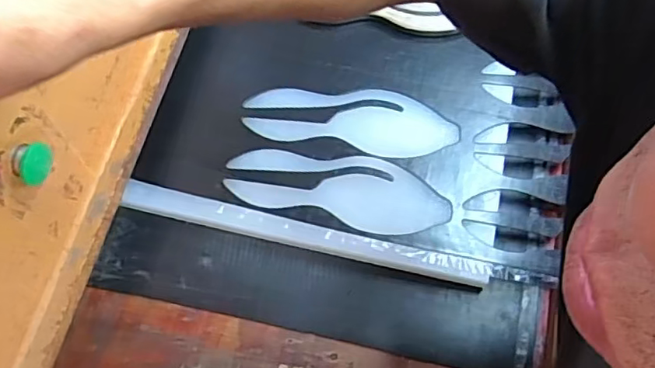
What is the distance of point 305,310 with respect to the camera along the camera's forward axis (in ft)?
2.261

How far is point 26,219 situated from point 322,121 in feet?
1.214

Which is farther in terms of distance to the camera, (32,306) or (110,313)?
(110,313)

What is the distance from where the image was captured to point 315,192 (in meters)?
0.710

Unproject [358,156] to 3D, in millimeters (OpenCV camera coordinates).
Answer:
(39, -35, 726)

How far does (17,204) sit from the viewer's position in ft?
1.681

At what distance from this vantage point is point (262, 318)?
0.686 meters

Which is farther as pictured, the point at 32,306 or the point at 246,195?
the point at 246,195

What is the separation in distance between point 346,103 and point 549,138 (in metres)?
0.272

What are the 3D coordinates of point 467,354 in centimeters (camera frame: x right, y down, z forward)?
(16.4, 20.0, 66.5)

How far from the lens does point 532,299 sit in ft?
2.265

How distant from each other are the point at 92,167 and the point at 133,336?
0.208m

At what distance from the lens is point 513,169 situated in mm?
759

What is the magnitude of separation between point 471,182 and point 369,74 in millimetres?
202

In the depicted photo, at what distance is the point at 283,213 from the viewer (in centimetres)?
69.9

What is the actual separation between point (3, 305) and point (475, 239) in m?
0.506

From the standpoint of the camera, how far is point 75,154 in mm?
589

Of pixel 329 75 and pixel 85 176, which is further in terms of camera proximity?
pixel 329 75

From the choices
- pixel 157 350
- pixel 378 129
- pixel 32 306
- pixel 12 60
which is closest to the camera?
pixel 12 60

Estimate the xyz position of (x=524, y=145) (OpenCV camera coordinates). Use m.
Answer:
(0.255, -0.050, 0.734)

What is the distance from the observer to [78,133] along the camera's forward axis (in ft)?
1.943

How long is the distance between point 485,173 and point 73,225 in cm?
48.8

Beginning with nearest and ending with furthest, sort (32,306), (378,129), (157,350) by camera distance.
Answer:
(32,306) < (157,350) < (378,129)
